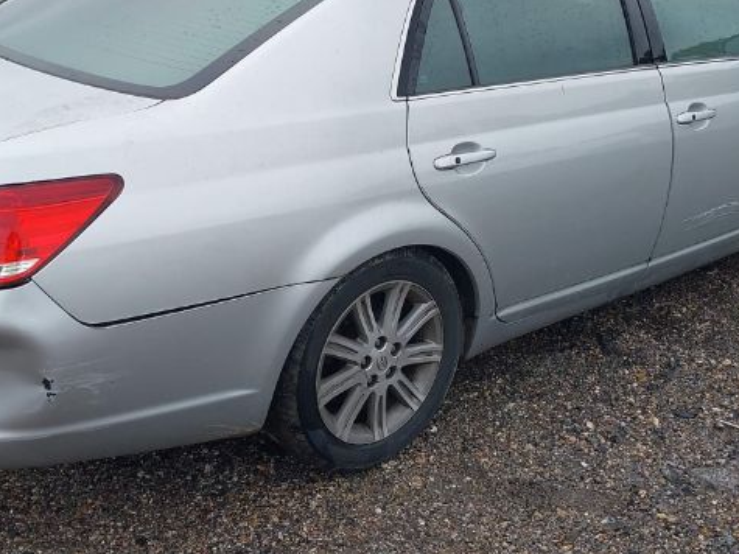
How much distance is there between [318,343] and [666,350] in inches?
68.1

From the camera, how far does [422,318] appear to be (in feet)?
10.9

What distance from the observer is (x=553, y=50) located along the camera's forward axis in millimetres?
3586

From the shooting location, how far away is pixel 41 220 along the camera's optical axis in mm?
2547

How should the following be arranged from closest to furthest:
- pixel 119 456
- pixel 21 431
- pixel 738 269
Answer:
pixel 21 431 → pixel 119 456 → pixel 738 269

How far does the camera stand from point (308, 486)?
330cm

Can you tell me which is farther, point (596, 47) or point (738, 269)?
point (738, 269)

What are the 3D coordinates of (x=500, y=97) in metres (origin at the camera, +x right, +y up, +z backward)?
(0.41, 0.56, -3.37)

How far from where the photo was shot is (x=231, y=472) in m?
3.35

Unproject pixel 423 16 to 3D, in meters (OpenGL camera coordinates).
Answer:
(0.16, 0.79, -3.26)

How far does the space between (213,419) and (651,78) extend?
200 cm

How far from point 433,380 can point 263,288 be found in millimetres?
848

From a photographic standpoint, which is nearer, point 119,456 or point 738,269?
point 119,456

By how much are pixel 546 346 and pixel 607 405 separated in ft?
1.58

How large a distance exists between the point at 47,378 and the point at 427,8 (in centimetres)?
157

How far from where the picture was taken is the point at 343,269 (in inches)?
117

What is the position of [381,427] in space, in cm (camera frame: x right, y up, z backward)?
(4, -46, -336)

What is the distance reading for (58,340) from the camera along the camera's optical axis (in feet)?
8.41

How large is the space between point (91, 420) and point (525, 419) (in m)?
1.57

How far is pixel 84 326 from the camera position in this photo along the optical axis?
8.48 ft

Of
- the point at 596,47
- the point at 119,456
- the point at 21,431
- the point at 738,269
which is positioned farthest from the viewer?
the point at 738,269

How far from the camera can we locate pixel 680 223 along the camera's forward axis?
406cm

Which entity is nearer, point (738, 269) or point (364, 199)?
point (364, 199)
